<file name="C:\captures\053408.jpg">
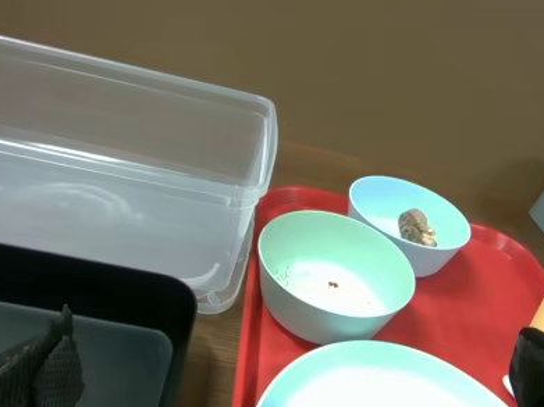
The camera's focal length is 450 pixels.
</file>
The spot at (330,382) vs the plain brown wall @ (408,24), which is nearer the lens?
spot at (330,382)
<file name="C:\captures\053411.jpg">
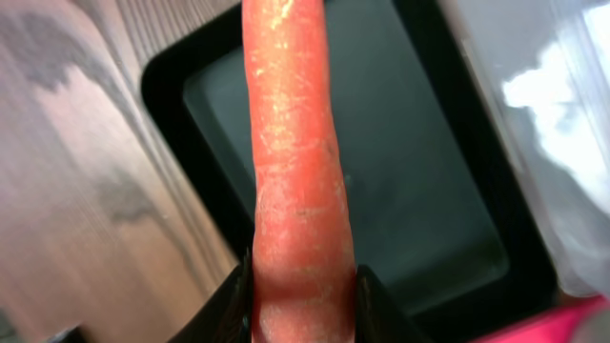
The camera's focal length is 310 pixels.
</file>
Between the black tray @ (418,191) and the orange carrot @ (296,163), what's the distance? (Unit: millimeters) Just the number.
179
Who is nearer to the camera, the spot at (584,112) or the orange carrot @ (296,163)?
orange carrot @ (296,163)
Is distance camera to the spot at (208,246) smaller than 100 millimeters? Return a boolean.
False
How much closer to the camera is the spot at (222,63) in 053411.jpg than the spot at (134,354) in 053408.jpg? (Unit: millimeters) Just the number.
60
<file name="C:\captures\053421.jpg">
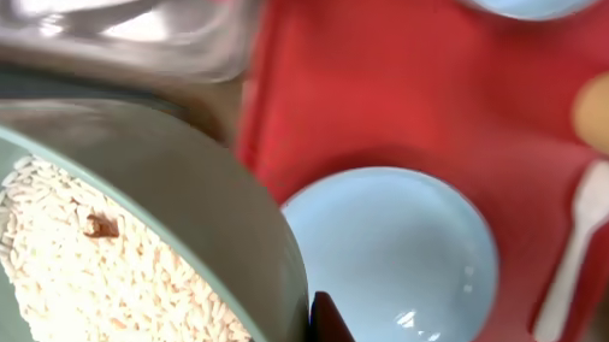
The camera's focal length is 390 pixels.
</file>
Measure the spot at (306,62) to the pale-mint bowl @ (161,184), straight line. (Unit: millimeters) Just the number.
215
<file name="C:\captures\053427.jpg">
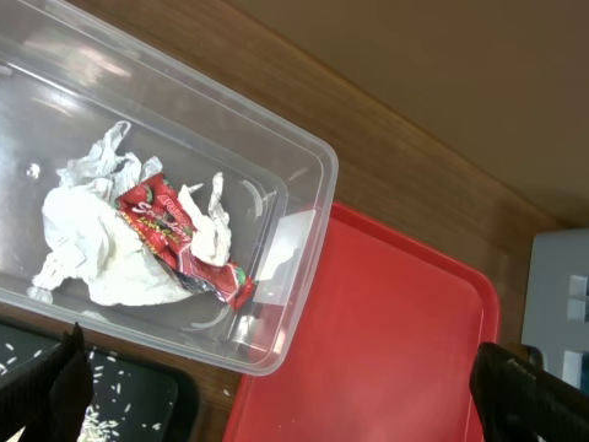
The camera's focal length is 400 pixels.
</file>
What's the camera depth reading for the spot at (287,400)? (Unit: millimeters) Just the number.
372
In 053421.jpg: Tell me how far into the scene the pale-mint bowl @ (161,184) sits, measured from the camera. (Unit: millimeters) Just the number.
69
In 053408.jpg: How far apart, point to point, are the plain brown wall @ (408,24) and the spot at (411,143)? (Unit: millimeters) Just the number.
158
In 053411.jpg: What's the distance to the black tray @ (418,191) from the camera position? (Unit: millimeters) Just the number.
231
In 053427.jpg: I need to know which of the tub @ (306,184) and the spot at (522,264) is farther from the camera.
spot at (522,264)
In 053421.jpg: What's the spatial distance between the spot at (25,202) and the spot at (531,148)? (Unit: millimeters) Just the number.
308
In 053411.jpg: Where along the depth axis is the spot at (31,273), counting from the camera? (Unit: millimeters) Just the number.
266
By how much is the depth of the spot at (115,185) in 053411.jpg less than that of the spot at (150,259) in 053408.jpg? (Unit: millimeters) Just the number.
101
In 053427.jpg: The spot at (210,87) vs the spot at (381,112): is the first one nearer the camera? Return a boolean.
True
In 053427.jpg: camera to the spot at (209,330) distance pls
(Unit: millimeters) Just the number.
350
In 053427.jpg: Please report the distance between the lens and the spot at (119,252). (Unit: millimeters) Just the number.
309
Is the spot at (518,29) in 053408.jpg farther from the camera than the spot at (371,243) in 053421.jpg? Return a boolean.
True
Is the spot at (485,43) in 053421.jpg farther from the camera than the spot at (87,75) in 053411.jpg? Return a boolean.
True
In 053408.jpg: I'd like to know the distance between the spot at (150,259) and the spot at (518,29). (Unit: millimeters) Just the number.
494
